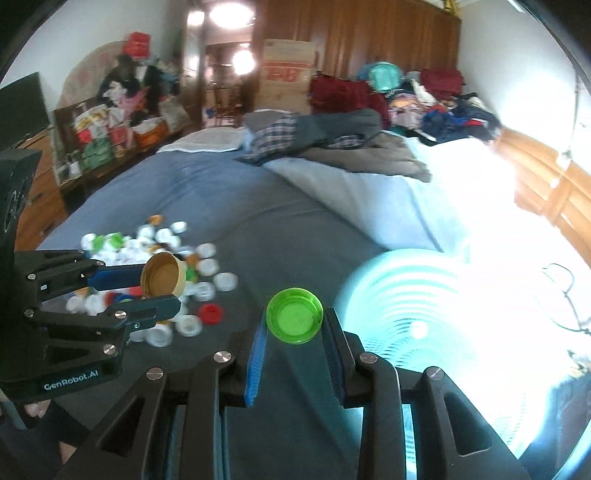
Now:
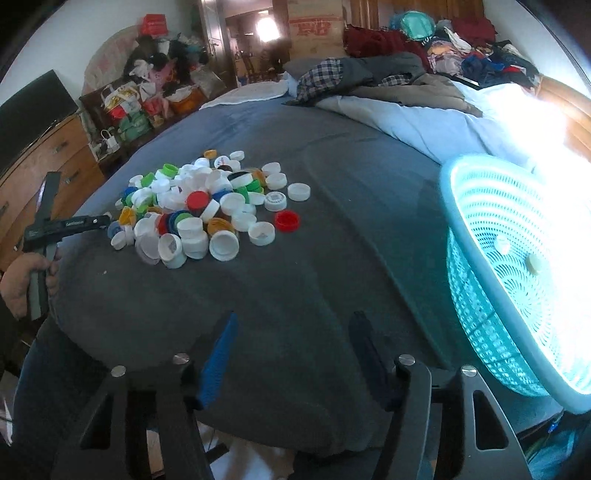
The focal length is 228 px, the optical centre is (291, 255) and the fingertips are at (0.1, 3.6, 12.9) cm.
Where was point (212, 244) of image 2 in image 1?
[147, 334]
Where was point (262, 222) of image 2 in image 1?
[189, 315]
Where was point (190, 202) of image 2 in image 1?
[130, 289]
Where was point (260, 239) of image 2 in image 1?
[187, 331]
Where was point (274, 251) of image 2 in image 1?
[198, 342]
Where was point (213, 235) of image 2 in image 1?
[149, 327]
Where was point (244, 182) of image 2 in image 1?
[178, 271]
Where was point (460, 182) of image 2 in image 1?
[373, 283]
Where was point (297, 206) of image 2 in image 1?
[223, 297]
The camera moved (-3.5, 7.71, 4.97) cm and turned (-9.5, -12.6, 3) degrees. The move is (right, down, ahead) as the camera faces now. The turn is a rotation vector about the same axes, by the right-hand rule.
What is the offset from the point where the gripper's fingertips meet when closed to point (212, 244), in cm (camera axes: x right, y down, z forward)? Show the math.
In image 1: (147, 334)
Lens distortion: too large to triangulate
Depth ≈ 23.6 cm
Right of the camera ≈ -8.6 cm
Down from the camera ≈ -1.2 cm
From the fingertips = (right, down, depth) − fingertips = (-8.6, -1.2, 23.6) − (0.1, 3.6, 12.9) = (-8.7, -4.8, 10.7) cm
Between the fingers? no
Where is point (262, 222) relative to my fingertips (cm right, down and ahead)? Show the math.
In image 1: (189, 315)
Lens distortion: too large to triangulate
Depth ≈ 26.7 cm
Right of the camera = (x − centre x) × depth / focal length = (262 − 291) × 26.7 / 228 = -3.4 cm
Down from the camera = (y − centre y) × depth / focal length = (222 − 255) × 26.7 / 228 = -3.9 cm
From the fingertips = (right, down, depth) − fingertips = (-3.4, -3.9, 26.7) − (0.1, 3.6, 12.9) = (-3.5, -7.5, 13.8) cm
Between the fingers? no
